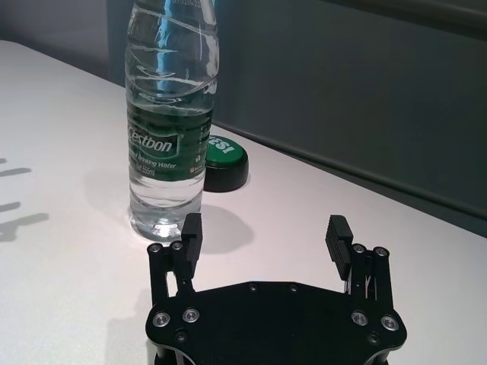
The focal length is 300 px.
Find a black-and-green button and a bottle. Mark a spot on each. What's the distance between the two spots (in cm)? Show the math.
Black-and-green button: at (227, 160), depth ≈ 33.2 cm
Bottle: at (171, 53), depth ≈ 17.3 cm
Difference in the image plane ≈ 5.4 cm
Depth difference = 33.2 − 17.3 = 15.9 cm
Distance = √(difference in the image plane² + depth difference²) = √(5.4² + 15.9²) = 16.8 cm
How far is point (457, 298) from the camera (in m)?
0.278
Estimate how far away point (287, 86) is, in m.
0.745
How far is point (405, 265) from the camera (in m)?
0.302
